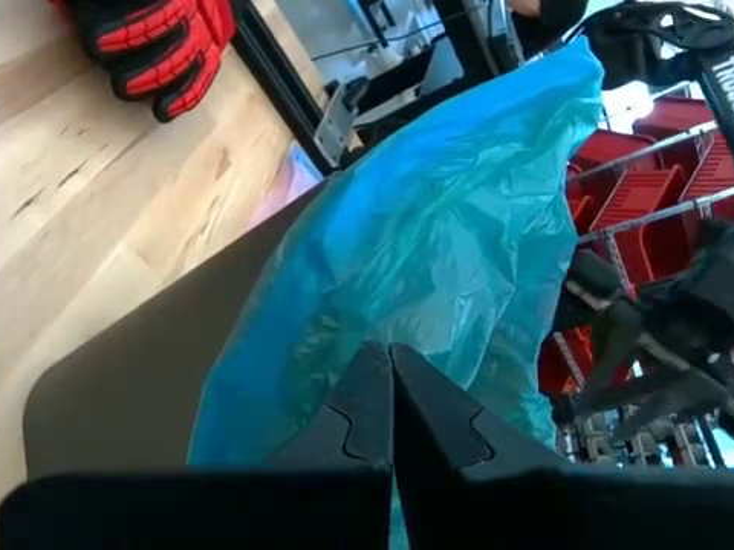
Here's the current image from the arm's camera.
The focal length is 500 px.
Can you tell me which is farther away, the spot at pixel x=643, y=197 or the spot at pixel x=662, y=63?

The spot at pixel x=643, y=197

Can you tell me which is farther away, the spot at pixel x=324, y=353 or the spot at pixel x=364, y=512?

The spot at pixel x=324, y=353

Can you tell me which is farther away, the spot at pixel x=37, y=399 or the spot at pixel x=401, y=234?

The spot at pixel x=37, y=399

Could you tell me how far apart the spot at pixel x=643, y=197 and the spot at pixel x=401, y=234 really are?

86.8 in

